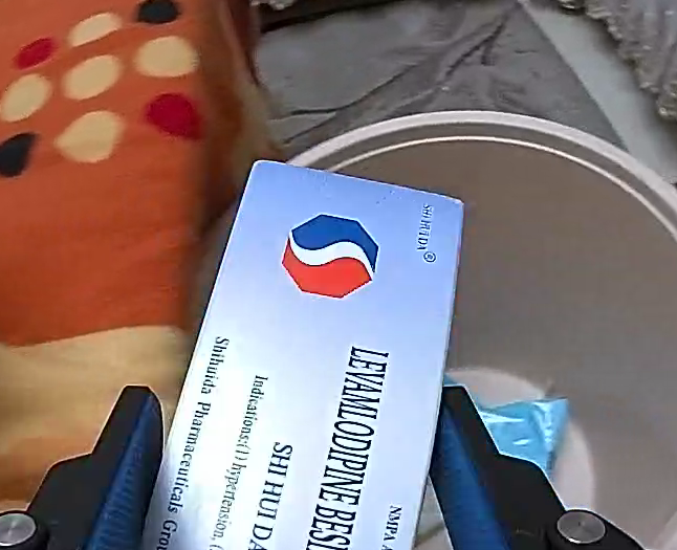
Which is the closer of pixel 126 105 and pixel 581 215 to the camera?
pixel 126 105

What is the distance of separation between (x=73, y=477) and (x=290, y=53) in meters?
1.10

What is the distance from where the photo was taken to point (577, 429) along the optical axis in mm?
430

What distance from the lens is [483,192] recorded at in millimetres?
354

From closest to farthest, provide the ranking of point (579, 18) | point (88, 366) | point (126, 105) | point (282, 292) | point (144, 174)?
point (282, 292)
point (88, 366)
point (144, 174)
point (126, 105)
point (579, 18)

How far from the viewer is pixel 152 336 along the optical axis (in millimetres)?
206

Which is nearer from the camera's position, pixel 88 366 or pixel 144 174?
pixel 88 366

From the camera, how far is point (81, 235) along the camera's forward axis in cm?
23.5

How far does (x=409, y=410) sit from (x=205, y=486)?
0.04m

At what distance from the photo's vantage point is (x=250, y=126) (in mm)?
395

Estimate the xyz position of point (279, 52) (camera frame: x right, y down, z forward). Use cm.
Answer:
(-10.2, -39.6, 110.5)

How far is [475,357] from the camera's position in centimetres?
47.1

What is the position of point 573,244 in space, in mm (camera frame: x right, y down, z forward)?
(133, -16, 349)

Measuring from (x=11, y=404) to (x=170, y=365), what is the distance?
5.6 cm

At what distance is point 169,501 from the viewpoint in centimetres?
9.8

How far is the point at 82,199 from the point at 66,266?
34 mm

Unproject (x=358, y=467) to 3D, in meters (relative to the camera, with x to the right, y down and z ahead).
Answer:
(0.004, 0.031, 0.102)

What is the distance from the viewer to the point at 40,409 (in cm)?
18.9

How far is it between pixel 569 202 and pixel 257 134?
0.20 m

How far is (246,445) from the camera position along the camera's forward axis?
0.10m

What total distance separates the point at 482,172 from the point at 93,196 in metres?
0.20

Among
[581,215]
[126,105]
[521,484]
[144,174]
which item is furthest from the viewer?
[581,215]

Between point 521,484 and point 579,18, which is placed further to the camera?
point 579,18
